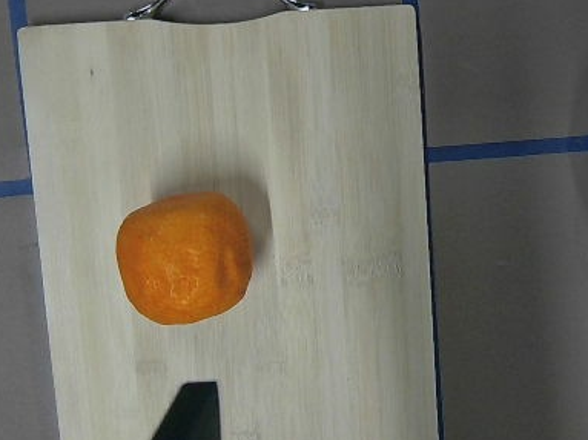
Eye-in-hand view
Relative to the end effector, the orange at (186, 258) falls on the left.
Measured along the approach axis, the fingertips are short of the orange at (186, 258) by 22.1 centimetres.
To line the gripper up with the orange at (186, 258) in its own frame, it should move 11.6 centimetres to the left and 2.9 centimetres down.
